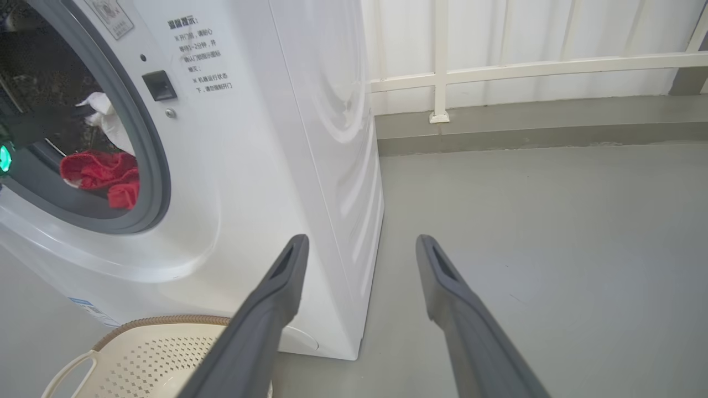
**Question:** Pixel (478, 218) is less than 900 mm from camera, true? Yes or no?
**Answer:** yes

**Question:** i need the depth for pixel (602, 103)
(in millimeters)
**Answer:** 851

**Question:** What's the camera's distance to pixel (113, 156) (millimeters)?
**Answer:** 369

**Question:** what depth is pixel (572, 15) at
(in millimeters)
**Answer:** 704

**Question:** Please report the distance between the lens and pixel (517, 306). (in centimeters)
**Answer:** 45.2

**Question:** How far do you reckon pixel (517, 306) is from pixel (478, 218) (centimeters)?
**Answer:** 23.2

